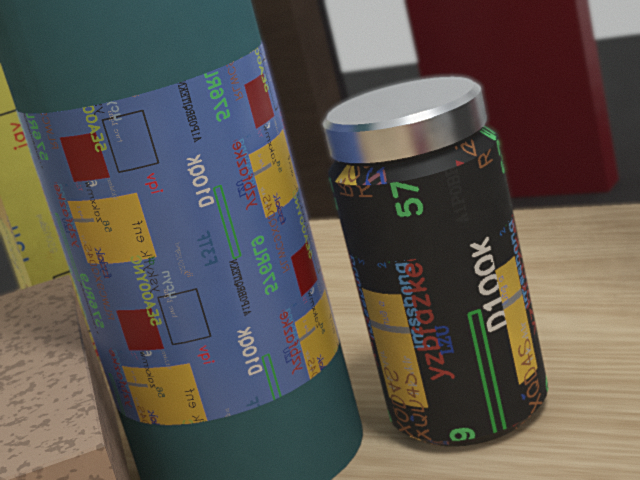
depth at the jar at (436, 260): 396 mm
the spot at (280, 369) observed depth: 406 mm
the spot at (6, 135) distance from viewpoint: 550 mm
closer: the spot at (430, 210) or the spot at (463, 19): the spot at (430, 210)
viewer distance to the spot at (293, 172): 416 mm
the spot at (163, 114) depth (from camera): 371 mm
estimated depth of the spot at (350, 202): 402 mm
